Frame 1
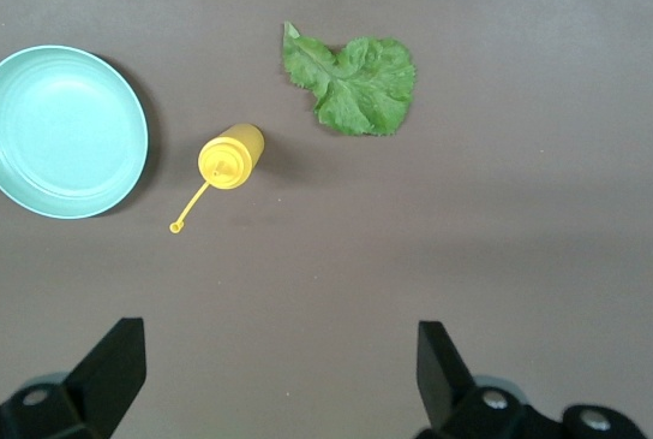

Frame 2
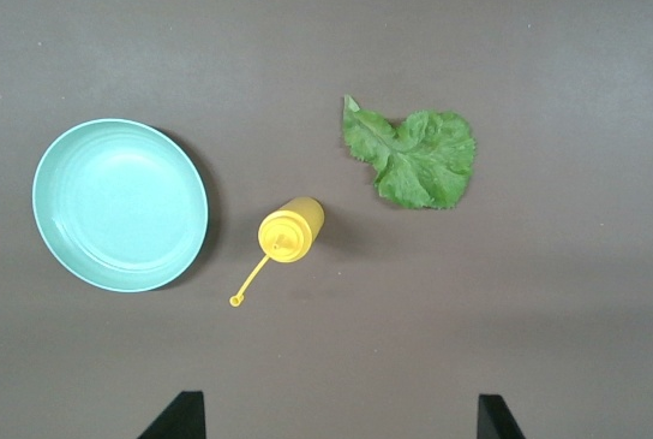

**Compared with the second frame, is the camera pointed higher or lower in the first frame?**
lower

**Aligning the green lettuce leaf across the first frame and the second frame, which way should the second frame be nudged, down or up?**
up

